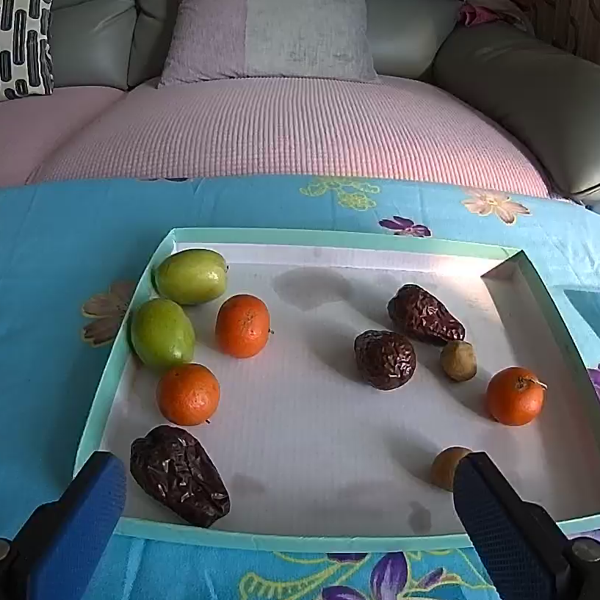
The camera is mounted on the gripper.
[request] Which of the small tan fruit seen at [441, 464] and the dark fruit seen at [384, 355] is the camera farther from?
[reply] dark fruit
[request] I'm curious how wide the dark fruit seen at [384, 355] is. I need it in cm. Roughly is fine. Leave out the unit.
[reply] 3
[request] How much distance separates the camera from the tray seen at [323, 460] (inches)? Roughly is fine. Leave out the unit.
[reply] 9
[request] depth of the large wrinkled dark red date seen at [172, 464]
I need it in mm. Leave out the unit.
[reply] 200
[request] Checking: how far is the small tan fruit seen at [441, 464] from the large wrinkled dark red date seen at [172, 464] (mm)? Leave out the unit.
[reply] 134
